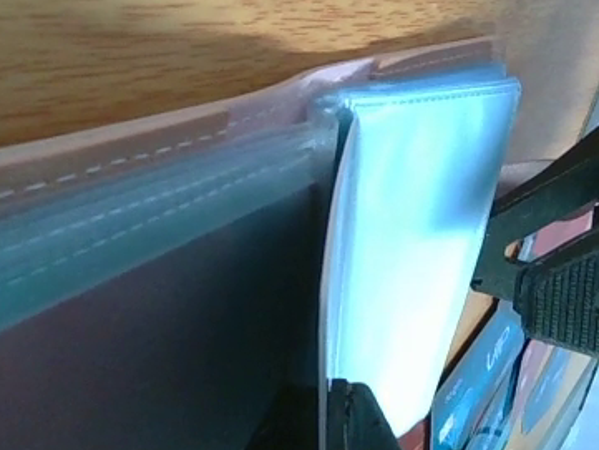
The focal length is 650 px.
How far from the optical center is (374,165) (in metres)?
0.108

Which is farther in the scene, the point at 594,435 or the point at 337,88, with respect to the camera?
the point at 594,435

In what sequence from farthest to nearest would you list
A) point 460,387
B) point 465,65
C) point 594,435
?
1. point 594,435
2. point 460,387
3. point 465,65

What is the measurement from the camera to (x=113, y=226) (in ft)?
0.227

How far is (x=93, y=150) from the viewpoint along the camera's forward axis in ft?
0.229

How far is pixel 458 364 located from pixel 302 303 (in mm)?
140

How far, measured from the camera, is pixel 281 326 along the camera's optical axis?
0.103 m

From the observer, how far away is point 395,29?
11.5cm

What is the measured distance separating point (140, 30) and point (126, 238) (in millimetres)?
23

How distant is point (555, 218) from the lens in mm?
170

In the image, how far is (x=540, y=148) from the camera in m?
0.226

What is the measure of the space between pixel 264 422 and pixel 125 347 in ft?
0.062

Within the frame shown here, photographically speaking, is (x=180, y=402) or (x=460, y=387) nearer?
(x=180, y=402)

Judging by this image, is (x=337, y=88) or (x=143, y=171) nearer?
(x=143, y=171)

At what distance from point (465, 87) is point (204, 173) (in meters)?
0.065

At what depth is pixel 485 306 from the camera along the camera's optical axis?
9.47 inches

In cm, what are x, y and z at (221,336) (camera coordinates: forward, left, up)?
(9.2, 1.1, -1.5)

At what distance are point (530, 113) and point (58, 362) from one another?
17.0 centimetres

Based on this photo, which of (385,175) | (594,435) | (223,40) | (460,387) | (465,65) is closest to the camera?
(223,40)

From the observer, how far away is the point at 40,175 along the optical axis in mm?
65

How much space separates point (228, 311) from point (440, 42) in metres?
0.075

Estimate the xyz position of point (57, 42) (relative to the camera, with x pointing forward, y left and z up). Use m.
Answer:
(0.064, 0.024, 0.018)

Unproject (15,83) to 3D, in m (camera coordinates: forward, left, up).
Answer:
(0.062, 0.027, 0.014)
